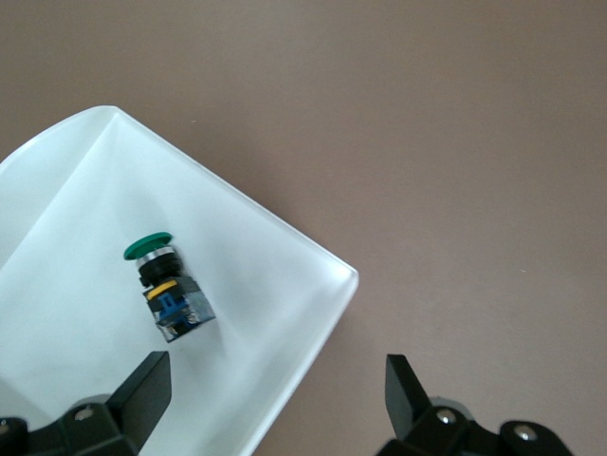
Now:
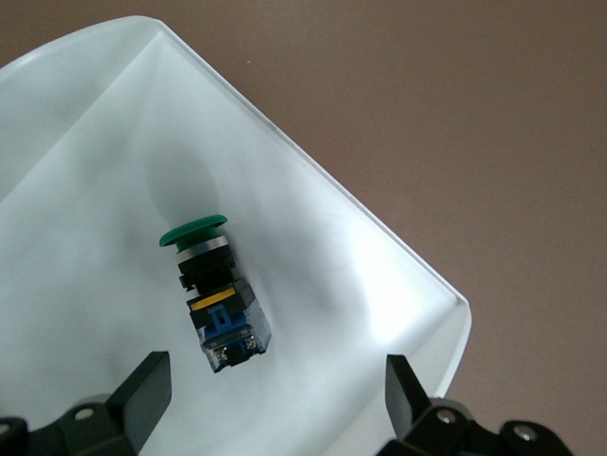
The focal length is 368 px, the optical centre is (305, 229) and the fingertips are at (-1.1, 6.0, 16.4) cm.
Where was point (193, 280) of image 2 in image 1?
[148, 279]
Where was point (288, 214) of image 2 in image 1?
[218, 225]
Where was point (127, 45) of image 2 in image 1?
[93, 127]
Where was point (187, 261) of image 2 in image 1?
[143, 266]
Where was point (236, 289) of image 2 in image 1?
[178, 281]
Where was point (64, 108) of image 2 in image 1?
[51, 179]
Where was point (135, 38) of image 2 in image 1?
[97, 122]
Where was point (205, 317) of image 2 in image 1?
[157, 303]
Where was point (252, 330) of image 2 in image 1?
[191, 308]
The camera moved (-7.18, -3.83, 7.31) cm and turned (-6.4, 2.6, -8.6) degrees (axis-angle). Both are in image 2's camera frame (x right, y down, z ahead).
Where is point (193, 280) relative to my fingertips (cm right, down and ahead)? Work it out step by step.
Match in image 1: (148, 279)
Lens distortion: small
Without the rotation = (148, 279) rotated by (6.4, -2.6, 8.6) degrees = (126, 213)
Parallax in x = 126 - 193 = -67 px
Pixels from centre = 126 - 305 = -179 px
Depth = (focal length * move right - pixels from centre * move ahead) / parallax = (368 * (-7.18) - (-179) * 7.31) / (-67) = (-2642.24 - (-1308.49)) / (-67) = -1333.75 / (-67) = 19.9 cm
Right of the camera = (x - centre x) * depth / focal length = (193 - 305) * 19.9 / 368 = -6.1 cm
Down from the camera = (y - centre y) * depth / focal length = (280 - 229) * 19.9 / 368 = 2.8 cm
From the fingertips = (right, down, depth) - fingertips = (-6.1, 2.8, 19.9) - (-1.1, 6.0, 16.4) = (-5.0, -3.2, 3.5) cm
Between the fingers? no
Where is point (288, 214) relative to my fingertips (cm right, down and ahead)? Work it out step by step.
Match in image 1: (218, 225)
Lens distortion: small
Without the rotation = (218, 225) rotated by (6.4, -2.6, 8.6) degrees = (204, 169)
Parallax in x = 204 - 288 = -84 px
Pixels from centre = 204 - 305 = -101 px
Depth = (focal length * move right - pixels from centre * move ahead) / parallax = (368 * (-7.18) - (-101) * 7.31) / (-84) = (-2642.24 - (-738.31)) / (-84) = -1903.93 / (-84) = 22.7 cm
Right of the camera = (x - centre x) * depth / focal length = (288 - 305) * 22.7 / 368 = -1.0 cm
Down from the camera = (y - centre y) * depth / focal length = (214 - 229) * 22.7 / 368 = -0.9 cm
From the fingertips = (right, down, depth) - fingertips = (-1.0, -0.9, 22.7) - (-1.1, 6.0, 16.4) = (0.1, -6.9, 6.3) cm
Between the fingers? no
